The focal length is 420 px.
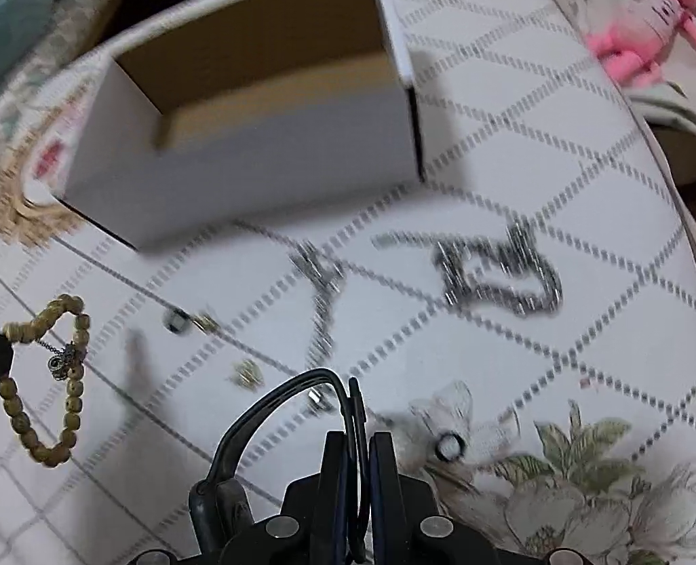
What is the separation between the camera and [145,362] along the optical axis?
209 millimetres

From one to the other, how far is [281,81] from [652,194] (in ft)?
0.778

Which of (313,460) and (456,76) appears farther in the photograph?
(456,76)

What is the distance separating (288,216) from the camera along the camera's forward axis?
0.219m

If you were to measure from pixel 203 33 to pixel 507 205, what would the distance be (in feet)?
0.683

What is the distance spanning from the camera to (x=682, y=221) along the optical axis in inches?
7.12

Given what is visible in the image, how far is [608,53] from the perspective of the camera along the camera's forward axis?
0.530 metres

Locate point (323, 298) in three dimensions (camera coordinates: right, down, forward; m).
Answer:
(-0.012, 0.007, 0.199)

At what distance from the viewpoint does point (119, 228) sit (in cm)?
21.3

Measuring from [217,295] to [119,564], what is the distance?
16.7 centimetres

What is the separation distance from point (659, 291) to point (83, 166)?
12.02 inches

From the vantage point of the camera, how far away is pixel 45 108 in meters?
0.354

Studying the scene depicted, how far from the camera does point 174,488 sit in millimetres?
182

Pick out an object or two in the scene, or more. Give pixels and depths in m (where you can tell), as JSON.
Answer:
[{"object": "pink plush toy", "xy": [654, 25]}, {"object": "round table", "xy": [597, 201], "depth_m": 0.186}, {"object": "thin silver chain", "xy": [323, 298]}, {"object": "chunky silver chain", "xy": [497, 275]}, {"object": "bracelet", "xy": [50, 378]}]

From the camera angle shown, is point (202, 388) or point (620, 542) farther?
point (202, 388)

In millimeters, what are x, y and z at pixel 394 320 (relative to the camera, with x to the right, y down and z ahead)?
(21, 17, 188)

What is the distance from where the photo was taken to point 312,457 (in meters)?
0.174

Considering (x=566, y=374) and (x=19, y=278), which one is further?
(x=19, y=278)
